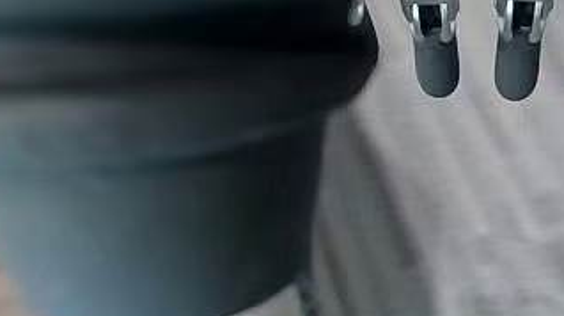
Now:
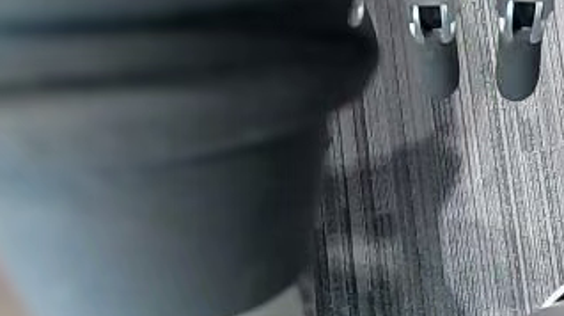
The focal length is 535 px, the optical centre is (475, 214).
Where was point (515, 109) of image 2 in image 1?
[490, 229]
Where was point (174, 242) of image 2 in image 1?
on the gripper
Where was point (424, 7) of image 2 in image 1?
on the gripper
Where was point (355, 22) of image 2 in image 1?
on the gripper
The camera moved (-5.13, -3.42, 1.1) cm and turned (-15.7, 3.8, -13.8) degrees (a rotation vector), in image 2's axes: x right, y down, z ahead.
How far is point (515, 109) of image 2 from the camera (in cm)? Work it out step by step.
In image 1: (490, 229)
Lens distortion: small
With the camera's turn undone = (490, 229) rotated by (15.7, -3.8, 13.8) degrees = (468, 80)
Shift in x = 468 − 515 = -47 px
Pixels from centre = 468 − 475 = -7 px
Depth = (focal length × move right − pixels from centre × move ahead) / shift = (535 × (-5.13) − (-7) × 1.1) / (-47) = (-2744.55 − (-7.7)) / (-47) = -2736.85 / (-47) = 58.2 cm
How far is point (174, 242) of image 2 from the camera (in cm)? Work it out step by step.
In image 1: it moves with the camera, so can't triangulate
Depth ≈ 5.6 cm
